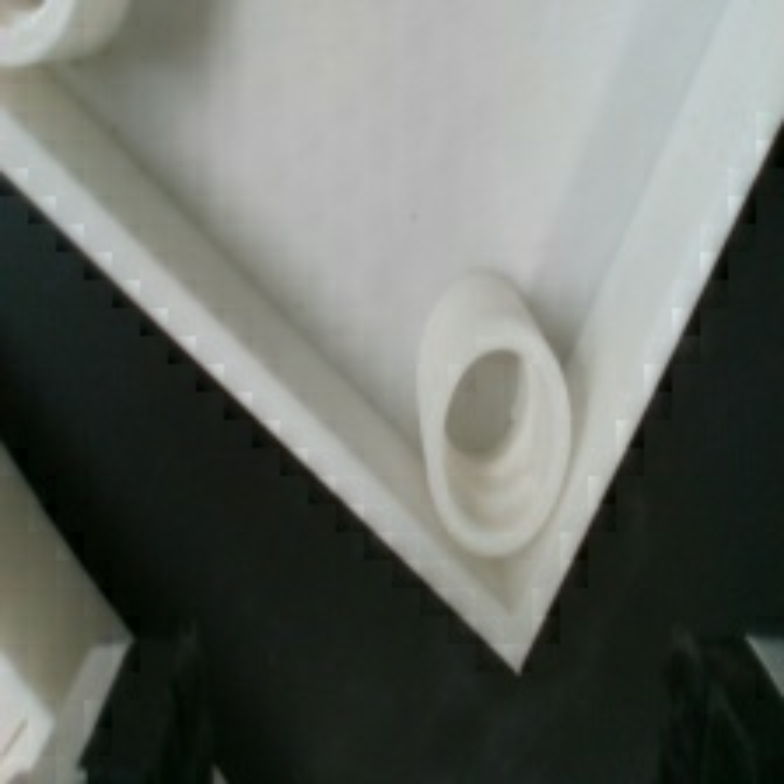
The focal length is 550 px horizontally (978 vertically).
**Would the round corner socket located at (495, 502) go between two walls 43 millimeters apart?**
Yes.

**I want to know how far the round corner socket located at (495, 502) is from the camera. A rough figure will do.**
It's about 0.13 meters away.

